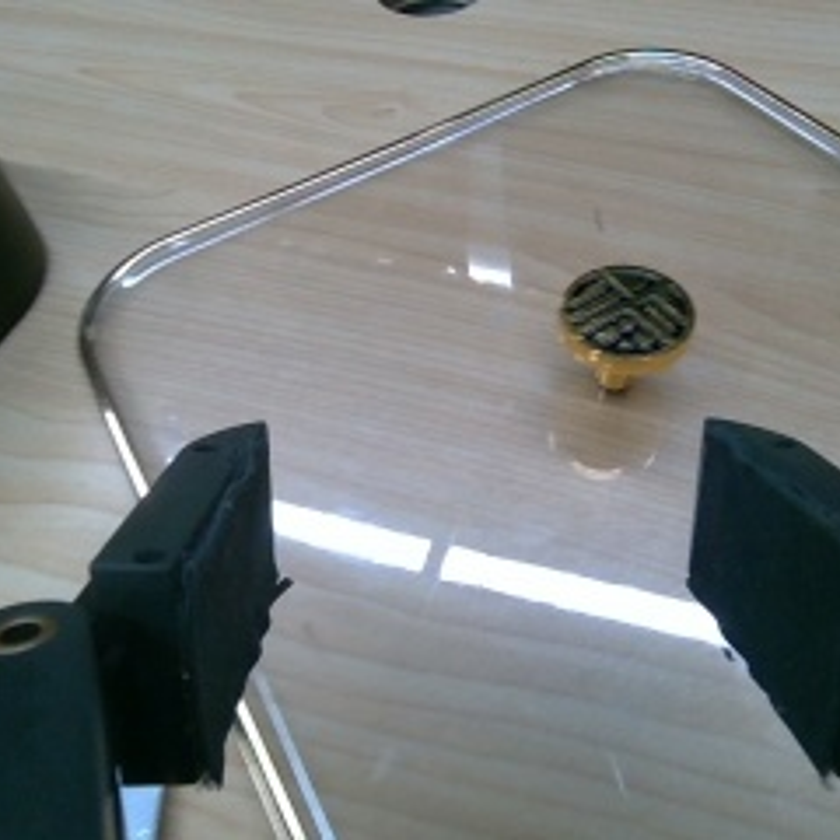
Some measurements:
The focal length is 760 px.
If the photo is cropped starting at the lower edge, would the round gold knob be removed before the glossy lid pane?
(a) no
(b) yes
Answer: a
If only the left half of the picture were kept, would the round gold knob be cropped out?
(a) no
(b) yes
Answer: b
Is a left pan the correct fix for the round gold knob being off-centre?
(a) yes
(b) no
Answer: b
